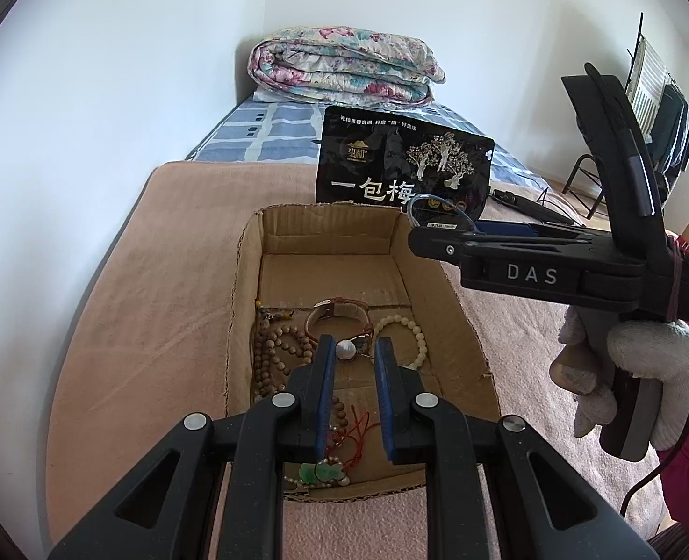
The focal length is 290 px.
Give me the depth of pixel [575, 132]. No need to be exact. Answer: 1.44 m
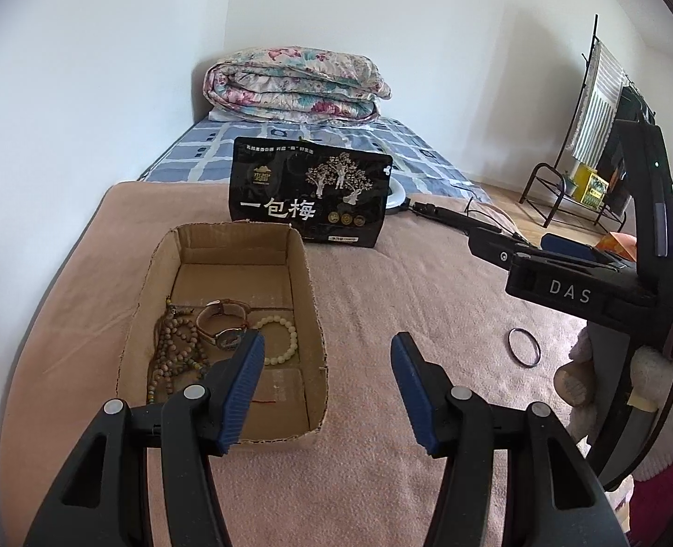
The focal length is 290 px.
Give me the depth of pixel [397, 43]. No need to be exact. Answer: 1.19 m
